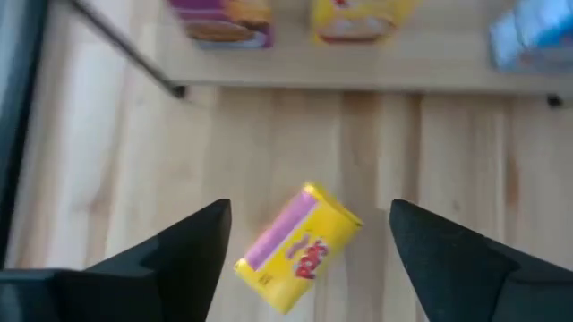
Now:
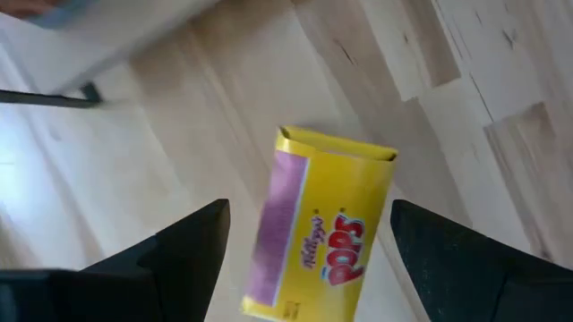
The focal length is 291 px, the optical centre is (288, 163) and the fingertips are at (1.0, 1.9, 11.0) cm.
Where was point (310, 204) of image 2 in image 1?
[308, 225]
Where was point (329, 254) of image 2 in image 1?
[303, 257]
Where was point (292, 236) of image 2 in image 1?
[289, 237]
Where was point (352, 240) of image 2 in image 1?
[318, 255]
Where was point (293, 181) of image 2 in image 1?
[305, 208]
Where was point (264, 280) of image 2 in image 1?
[259, 254]
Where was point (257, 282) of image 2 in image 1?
[254, 253]
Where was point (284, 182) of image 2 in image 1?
[300, 206]
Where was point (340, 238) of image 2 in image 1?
[313, 251]
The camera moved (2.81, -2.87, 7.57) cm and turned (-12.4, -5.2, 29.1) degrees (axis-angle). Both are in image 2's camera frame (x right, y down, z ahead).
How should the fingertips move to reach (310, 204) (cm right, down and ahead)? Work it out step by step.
In image 1: (308, 225)
Lens distortion: small
Without the rotation = (308, 225) rotated by (12.4, 5.2, -29.1) degrees = (345, 140)
Shift in y = 140 - 204 = -64 px
Pixels from centre = 140 - 163 = -23 px
Depth = (focal length * move down - pixels from centre * move ahead) / shift = (291 * (-2.87) - (-23) * 7.57) / (-64) = (-835.17 - (-174.11)) / (-64) = -661.06 / (-64) = 10.3 cm
Right of the camera = (x - centre x) * depth / focal length = (310 - 288) * 10.3 / 291 = 0.8 cm
Down from the camera = (y - centre y) * depth / focal length = (204 - 163) * 10.3 / 291 = 1.5 cm
From the fingertips = (right, down, depth) - fingertips = (0.8, 1.5, 10.3) - (1.0, 1.9, 11.0) = (-0.2, -0.4, -0.7) cm
Between the fingers? yes
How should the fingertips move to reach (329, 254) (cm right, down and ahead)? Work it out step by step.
In image 1: (303, 257)
Lens distortion: small
Without the rotation = (303, 257) rotated by (12.4, 5.2, -29.1) degrees = (355, 170)
Shift in y = 170 - 254 = -84 px
Pixels from centre = 170 - 163 = 7 px
Depth = (focal length * move down - pixels from centre * move ahead) / shift = (291 * (-2.87) - 7 * 7.57) / (-84) = (-835.17 - 52.99) / (-84) = -888.16 / (-84) = 10.6 cm
Right of the camera = (x - centre x) * depth / focal length = (329 - 288) * 10.6 / 291 = 1.5 cm
Down from the camera = (y - centre y) * depth / focal length = (254 - 163) * 10.6 / 291 = 3.3 cm
From the fingertips = (right, down, depth) - fingertips = (1.5, 3.3, 10.6) - (1.0, 1.9, 11.0) = (0.5, 1.4, -0.4) cm
Between the fingers? maybe
